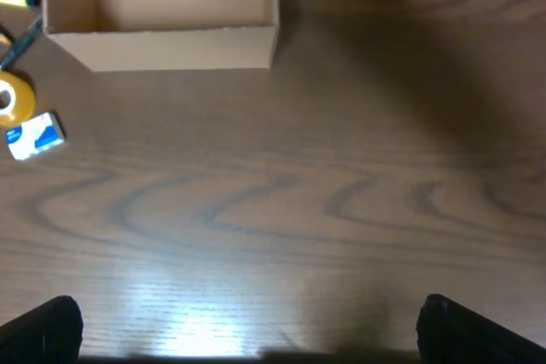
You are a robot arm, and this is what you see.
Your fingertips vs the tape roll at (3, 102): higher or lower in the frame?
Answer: Lower
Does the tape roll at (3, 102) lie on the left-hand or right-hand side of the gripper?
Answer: Left
